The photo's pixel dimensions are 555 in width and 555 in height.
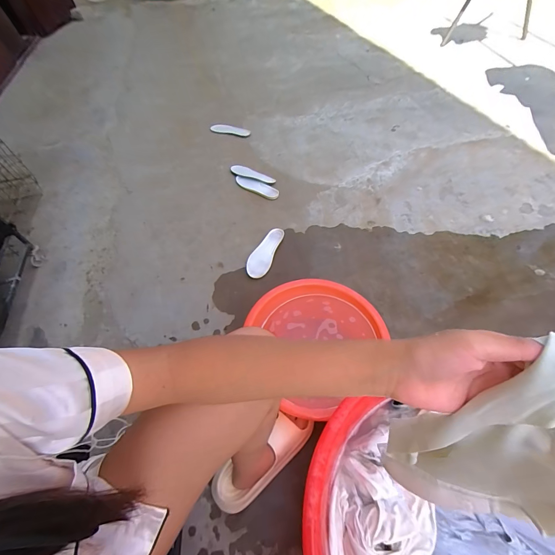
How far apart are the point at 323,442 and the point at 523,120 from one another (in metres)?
1.93

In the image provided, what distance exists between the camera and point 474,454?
0.888 feet

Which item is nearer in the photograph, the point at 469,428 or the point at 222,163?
the point at 469,428

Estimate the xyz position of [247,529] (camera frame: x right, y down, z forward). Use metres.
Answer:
(-0.063, 0.521, 0.611)

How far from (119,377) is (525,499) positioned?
38.4cm

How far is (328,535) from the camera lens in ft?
1.71

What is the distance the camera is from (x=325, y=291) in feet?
2.75

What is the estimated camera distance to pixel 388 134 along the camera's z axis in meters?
1.52

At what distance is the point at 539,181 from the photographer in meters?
1.25

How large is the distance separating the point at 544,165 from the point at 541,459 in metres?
1.60

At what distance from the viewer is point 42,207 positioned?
1384 mm

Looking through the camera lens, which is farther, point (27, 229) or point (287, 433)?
point (27, 229)

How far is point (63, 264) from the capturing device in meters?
1.14

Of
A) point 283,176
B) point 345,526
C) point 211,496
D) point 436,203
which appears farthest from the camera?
point 283,176

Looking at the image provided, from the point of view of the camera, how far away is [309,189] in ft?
4.18

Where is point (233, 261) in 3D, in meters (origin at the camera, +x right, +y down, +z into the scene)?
(-0.158, -0.056, 1.056)

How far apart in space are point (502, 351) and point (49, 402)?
320 mm

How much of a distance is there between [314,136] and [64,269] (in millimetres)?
1283

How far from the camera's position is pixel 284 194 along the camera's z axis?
1.27 m

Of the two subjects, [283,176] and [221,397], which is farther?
[283,176]

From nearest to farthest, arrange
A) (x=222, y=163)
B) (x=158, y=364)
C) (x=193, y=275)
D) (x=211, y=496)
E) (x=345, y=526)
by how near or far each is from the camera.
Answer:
(x=158, y=364)
(x=345, y=526)
(x=211, y=496)
(x=193, y=275)
(x=222, y=163)

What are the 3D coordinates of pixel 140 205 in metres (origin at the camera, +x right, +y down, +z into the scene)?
(-0.596, -0.313, 1.289)

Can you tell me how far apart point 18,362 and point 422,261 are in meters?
1.07
